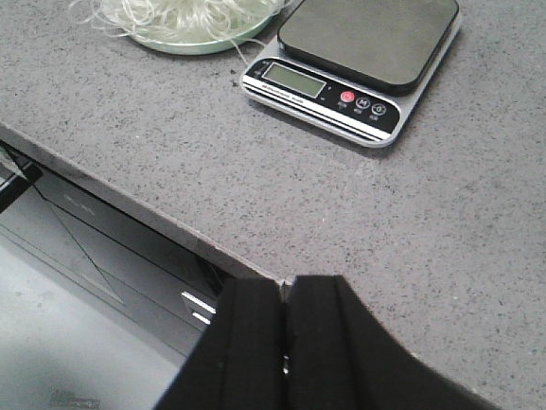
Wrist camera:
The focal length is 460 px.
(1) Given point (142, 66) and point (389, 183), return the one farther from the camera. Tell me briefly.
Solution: Point (142, 66), by depth.
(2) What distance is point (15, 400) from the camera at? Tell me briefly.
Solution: Estimated at 109.4cm.
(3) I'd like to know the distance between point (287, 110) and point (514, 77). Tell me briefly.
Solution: Roughly 22.5cm in a straight line.
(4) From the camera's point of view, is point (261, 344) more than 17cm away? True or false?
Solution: False
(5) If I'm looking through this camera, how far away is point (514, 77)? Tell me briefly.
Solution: About 43.9cm.
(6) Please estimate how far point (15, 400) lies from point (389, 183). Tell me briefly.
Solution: Looks like 109.3cm.
